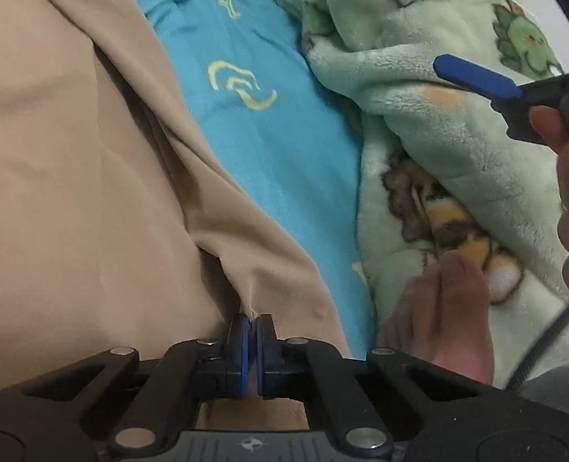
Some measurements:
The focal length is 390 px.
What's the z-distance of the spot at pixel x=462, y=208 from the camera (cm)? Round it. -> ~34cm
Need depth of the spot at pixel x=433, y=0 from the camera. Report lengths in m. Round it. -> ~0.34m
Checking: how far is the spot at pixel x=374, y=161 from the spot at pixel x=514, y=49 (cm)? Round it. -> ~23cm
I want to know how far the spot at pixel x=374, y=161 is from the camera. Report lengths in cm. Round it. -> ~38cm
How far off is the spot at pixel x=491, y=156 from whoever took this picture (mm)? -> ~304mm
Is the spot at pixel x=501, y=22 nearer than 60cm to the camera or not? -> yes
